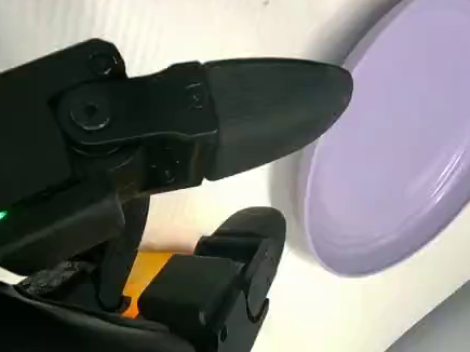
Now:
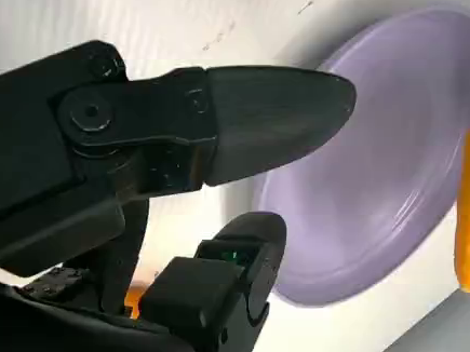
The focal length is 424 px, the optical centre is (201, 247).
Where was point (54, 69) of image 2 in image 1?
on the gripper
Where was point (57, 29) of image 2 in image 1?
out of view
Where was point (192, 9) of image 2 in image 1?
out of view
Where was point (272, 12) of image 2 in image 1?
out of view
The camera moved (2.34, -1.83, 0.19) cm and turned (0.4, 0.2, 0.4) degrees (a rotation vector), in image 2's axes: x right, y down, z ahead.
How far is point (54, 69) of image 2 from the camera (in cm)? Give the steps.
Same point in image 1: it moves with the camera, so can't triangulate
Depth by eye ≈ 7.2 cm
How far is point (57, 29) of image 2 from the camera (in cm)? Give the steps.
Same point in image 1: out of view, so can't triangulate
Depth by eye ≈ 15.9 cm
